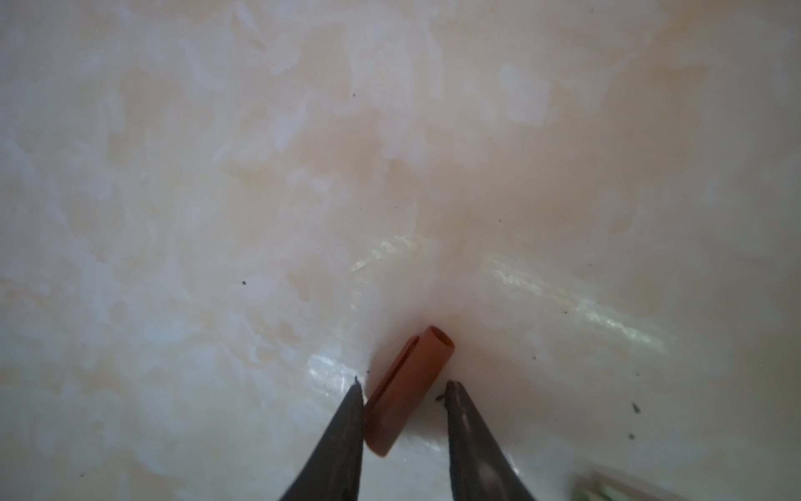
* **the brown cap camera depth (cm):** 9.2
